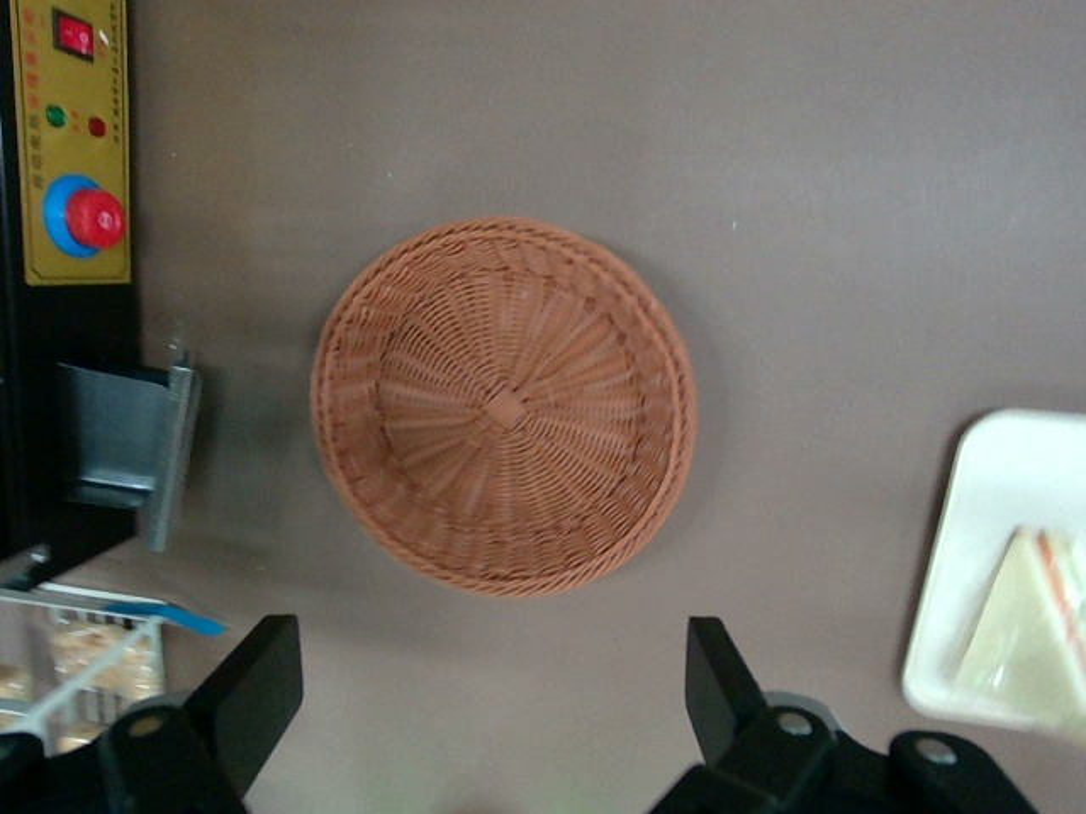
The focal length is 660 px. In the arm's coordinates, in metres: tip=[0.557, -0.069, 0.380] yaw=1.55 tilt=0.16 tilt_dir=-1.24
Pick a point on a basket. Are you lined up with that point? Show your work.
Basket: at (506, 414)
Going straight down, the gripper lands at: (596, 381)
Offset right in the image ≈ -0.072 m
Offset up in the image ≈ -0.028 m
Image right, in the arm's axes = (cos(yaw), sin(yaw)) = (cos(1.55), sin(1.55)) = (0.021, 1.000)
Image up, in the arm's axes = (-sin(yaw), cos(yaw)) = (-1.000, 0.021)
Move = offset right · image right + offset up · image up = -0.072 · (0.021, 1.000) + (-0.028) · (-1.000, 0.021) = (0.026, -0.073) m
Target = tip + move = (0.557, -0.069) + (0.026, -0.073) = (0.583, -0.142) m
Length of the move = √(0.026² + (-0.073)²) = 0.077 m
Lined up (within 0.02 m)? 0.077 ≥ 0.02, so no
